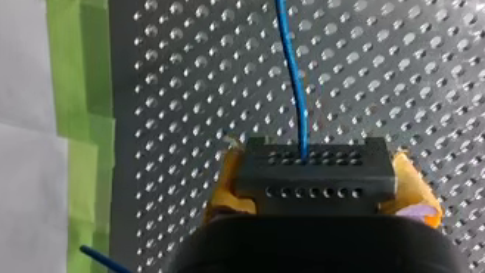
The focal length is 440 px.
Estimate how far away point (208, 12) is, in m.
0.341
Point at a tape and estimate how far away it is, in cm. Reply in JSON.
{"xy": [75, 52], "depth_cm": 35.9}
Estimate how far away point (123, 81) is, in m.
0.364
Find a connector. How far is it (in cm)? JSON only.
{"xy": [314, 177], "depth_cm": 11.5}
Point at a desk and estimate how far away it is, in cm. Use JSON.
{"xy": [472, 111], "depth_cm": 34.8}
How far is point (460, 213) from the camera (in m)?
0.377
